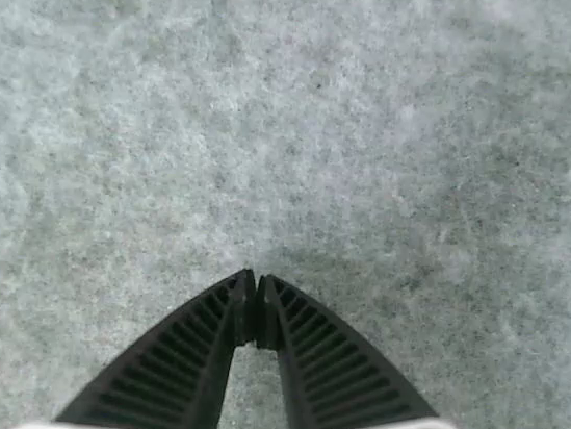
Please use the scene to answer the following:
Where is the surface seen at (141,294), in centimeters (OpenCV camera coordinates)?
(-4.1, 2.3, 13.5)

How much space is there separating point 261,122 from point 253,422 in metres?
0.09

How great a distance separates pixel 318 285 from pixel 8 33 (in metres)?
0.12

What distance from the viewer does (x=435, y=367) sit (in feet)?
0.46

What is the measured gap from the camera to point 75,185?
0.14m

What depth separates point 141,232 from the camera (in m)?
0.14

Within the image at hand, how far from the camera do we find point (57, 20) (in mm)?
138

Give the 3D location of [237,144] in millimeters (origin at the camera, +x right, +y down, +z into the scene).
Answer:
(-14, -21, 141)

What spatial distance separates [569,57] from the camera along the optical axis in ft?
0.50

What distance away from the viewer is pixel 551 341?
14.5 cm

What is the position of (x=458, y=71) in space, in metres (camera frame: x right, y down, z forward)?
(0.054, -0.045, 0.148)

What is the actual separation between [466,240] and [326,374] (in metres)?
0.07

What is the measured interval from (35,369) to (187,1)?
115mm

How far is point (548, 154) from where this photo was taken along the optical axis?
149 mm

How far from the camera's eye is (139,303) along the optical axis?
0.14m

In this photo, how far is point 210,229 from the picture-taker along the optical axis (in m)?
0.14

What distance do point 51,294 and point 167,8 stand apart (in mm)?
90

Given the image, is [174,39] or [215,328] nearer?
[215,328]

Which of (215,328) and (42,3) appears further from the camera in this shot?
(42,3)

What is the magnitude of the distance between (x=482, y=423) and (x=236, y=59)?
0.427ft
